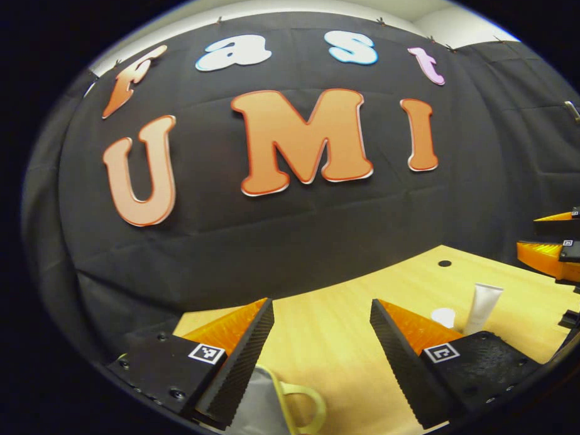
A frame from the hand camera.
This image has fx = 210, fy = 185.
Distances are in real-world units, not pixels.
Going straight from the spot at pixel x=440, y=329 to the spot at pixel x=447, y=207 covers 648 mm.
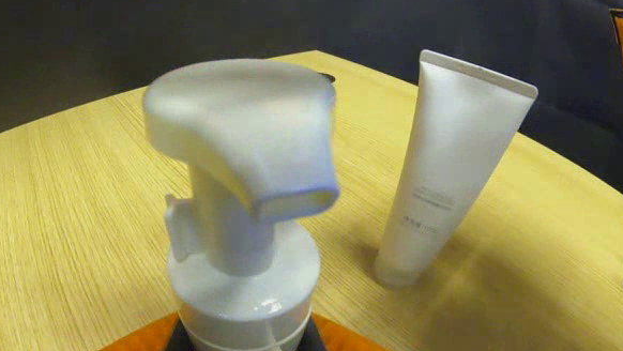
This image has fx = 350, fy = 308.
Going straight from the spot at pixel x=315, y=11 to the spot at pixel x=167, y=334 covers 525 mm.
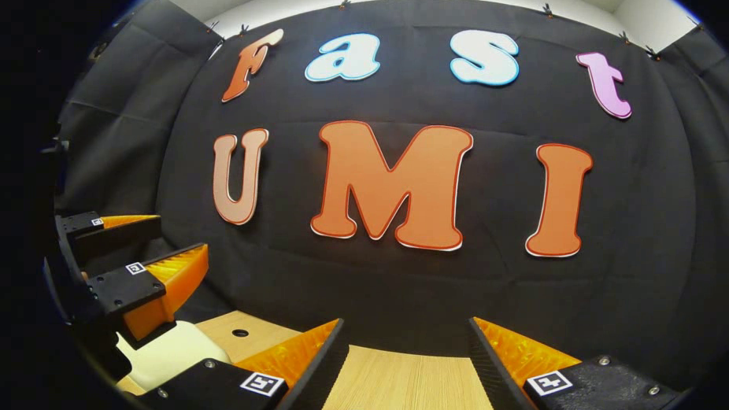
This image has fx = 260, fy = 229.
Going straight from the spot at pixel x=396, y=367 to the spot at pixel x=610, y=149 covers 848 mm.
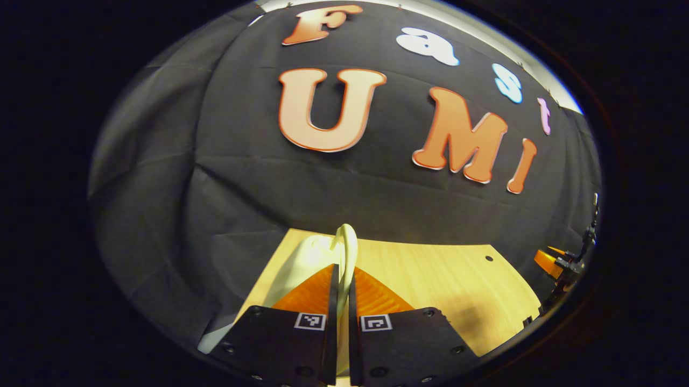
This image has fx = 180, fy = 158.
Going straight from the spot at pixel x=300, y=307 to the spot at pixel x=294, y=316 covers 14 mm.
